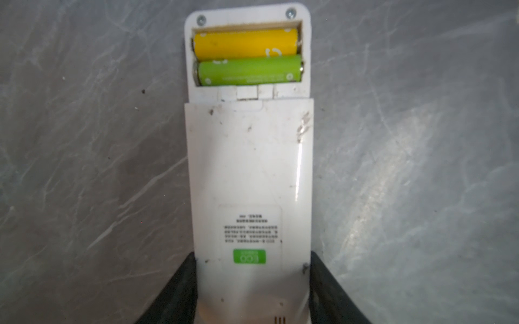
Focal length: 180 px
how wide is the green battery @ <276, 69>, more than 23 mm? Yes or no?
no
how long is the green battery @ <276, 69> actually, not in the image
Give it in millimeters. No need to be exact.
45 mm
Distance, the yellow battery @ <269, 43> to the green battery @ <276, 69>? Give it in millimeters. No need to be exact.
11 mm
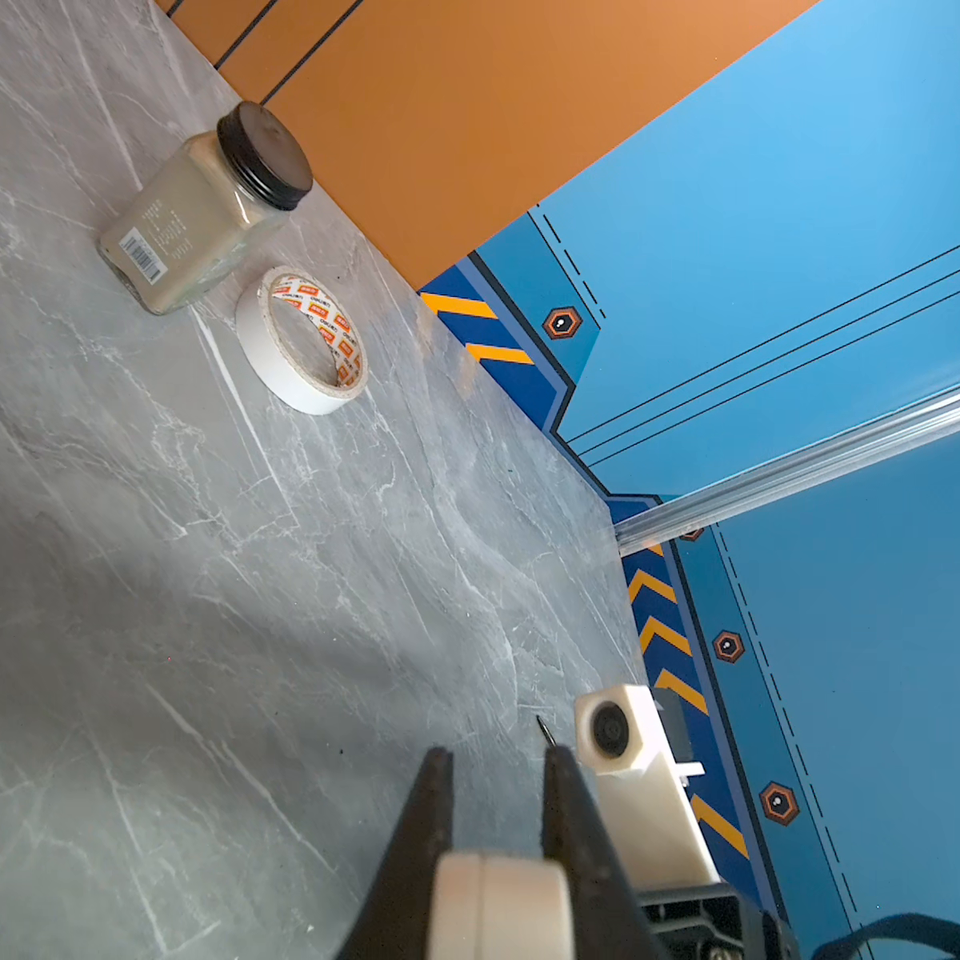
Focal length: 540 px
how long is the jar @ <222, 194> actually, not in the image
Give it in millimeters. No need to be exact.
111 mm
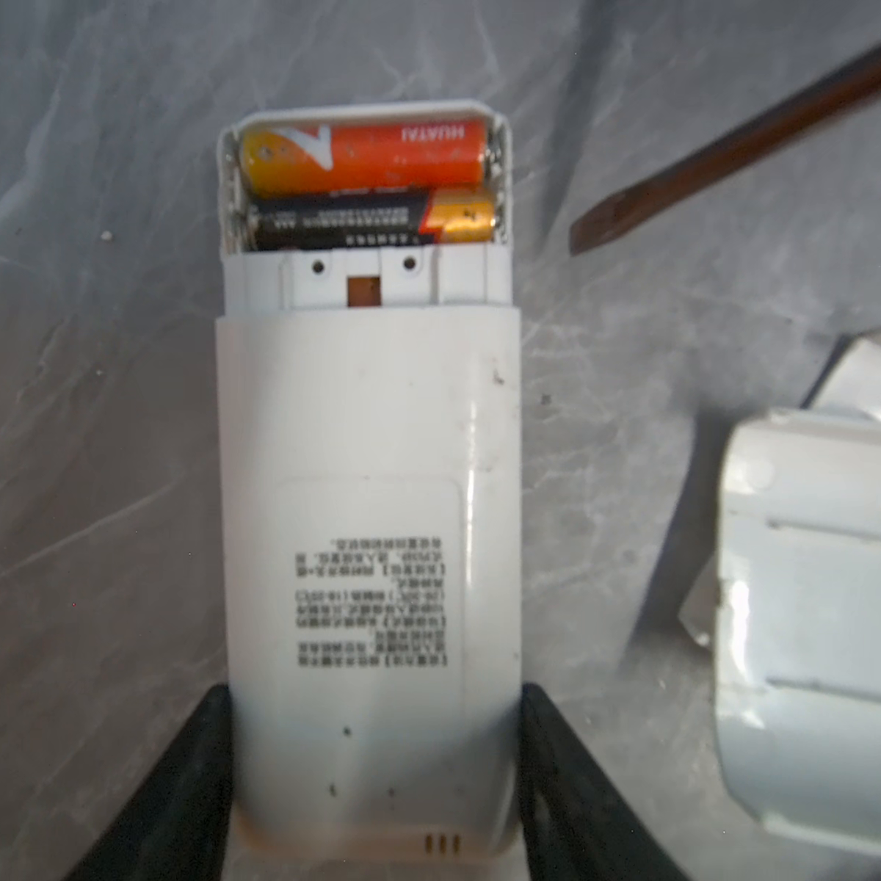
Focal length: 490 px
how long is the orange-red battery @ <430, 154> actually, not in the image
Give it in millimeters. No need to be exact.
43 mm
